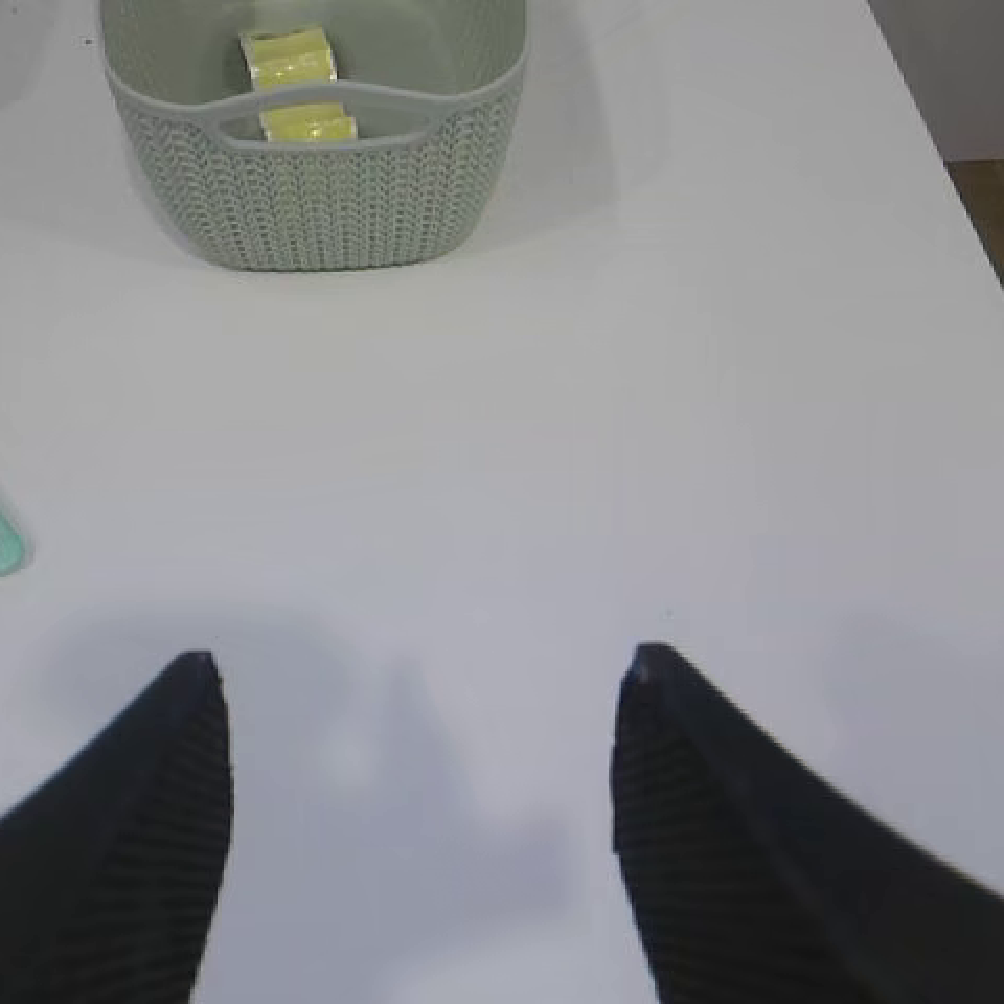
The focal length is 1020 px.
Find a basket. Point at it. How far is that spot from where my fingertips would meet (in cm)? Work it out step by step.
Where the fingertips would meet: at (416, 678), depth: about 12.1 cm
Basket: at (429, 67), depth: about 49.2 cm
Forward = object depth - fingertip depth = 49.2 - 12.1 = 37.1 cm
Right of the fingertips: about 0.3 cm
Down from the fingertips: about -21.4 cm
Total distance = sqrt(forward^2 + right^2 + down^2) = sqrt(37.1^2 + 0.3^2 + (-21.4)^2) = 42.8 cm
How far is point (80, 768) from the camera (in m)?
0.09
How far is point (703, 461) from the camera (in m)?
0.38
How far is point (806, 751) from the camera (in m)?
0.32
